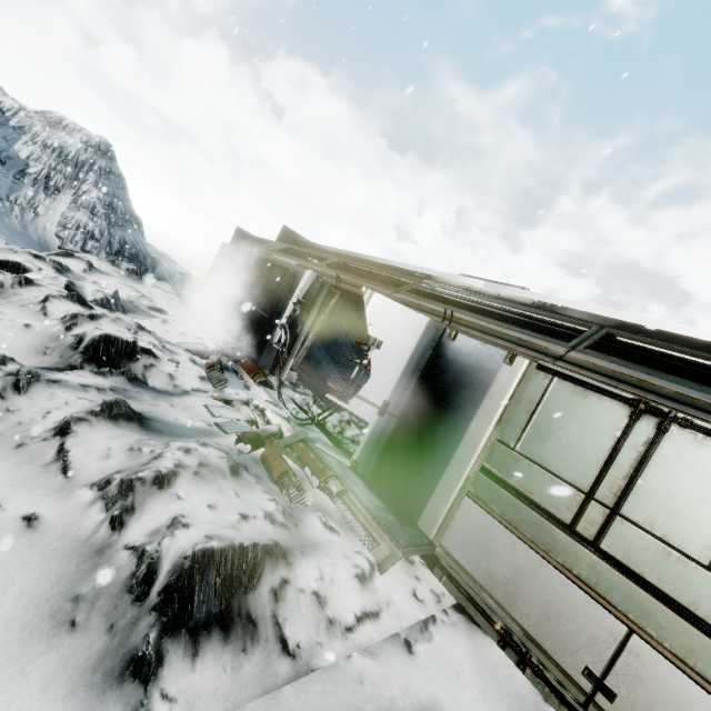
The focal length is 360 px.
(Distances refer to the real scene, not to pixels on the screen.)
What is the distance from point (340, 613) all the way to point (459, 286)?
7.39 meters

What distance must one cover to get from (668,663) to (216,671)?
3520 mm

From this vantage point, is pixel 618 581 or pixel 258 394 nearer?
pixel 618 581

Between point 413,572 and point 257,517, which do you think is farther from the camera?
point 413,572

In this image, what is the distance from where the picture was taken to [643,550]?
312 centimetres

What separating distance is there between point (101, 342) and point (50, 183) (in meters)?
13.3

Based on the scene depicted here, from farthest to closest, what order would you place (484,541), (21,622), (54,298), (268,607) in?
(54,298)
(484,541)
(268,607)
(21,622)

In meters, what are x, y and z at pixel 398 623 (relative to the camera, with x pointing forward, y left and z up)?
(3.55, -0.43, -2.68)

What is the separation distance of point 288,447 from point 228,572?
10.1 ft

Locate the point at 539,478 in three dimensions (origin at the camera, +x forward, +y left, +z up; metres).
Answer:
(3.88, -2.01, -1.34)

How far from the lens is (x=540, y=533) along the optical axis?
3.71 meters

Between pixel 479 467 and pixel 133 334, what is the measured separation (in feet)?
21.6

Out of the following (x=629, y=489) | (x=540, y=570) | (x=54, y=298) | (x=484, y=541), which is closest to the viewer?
(x=629, y=489)

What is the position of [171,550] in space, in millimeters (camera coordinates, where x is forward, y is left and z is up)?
(2734, 1414, -1500)

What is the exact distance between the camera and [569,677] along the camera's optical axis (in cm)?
322

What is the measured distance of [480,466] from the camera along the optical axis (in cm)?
453

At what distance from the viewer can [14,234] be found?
12.2 meters

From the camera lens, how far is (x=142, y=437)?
4.24 m

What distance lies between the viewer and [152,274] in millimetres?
16719

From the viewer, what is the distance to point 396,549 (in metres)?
4.15

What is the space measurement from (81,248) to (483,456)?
1663 cm

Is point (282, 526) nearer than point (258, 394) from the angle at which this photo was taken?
Yes

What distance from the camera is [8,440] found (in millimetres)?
3631
